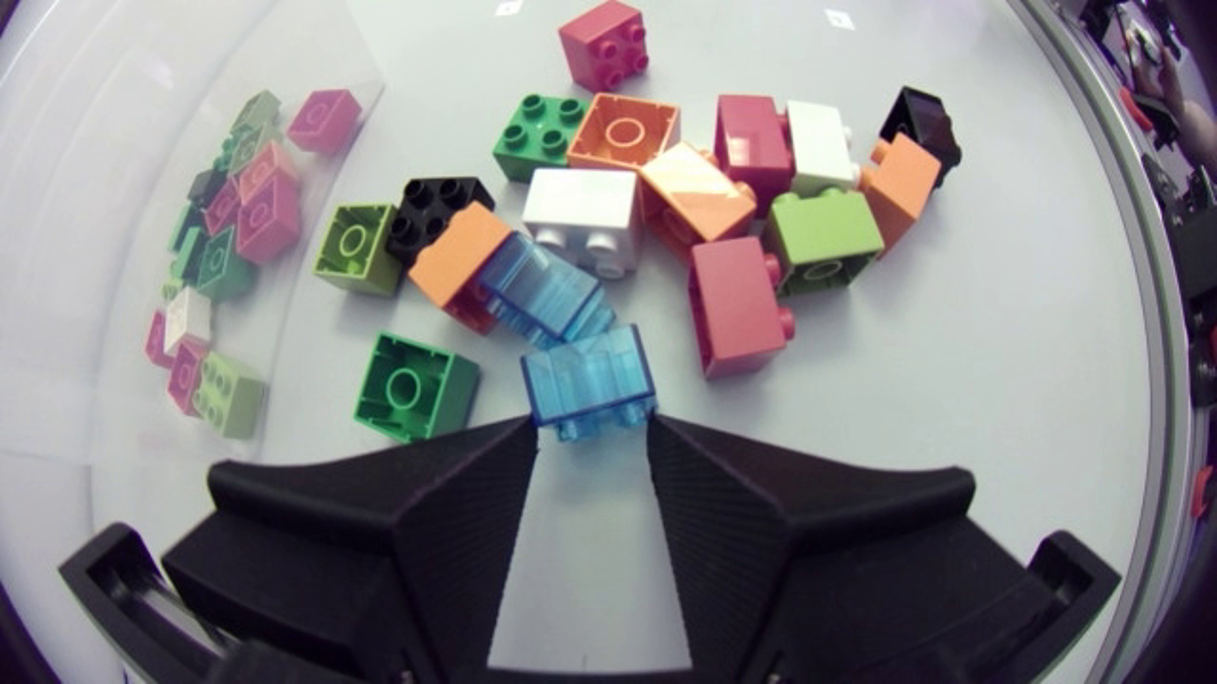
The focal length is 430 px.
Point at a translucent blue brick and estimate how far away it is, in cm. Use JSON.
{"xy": [590, 382], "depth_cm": 10.6}
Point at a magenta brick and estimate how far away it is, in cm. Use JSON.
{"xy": [324, 124], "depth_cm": 17.1}
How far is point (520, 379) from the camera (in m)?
0.142
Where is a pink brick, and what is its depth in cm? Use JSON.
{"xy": [601, 37], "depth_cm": 14.7}
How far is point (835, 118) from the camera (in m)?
0.117
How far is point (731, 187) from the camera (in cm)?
11.6
